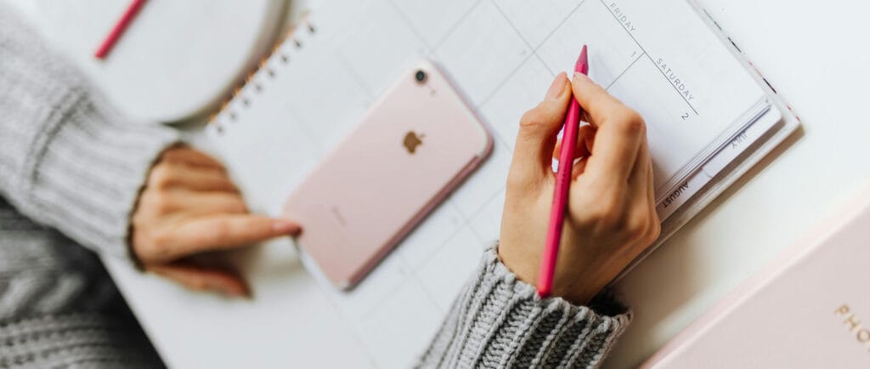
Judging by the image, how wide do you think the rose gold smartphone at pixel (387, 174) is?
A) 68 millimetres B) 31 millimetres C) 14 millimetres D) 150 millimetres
A)
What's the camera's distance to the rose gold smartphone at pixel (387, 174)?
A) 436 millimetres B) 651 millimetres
A)
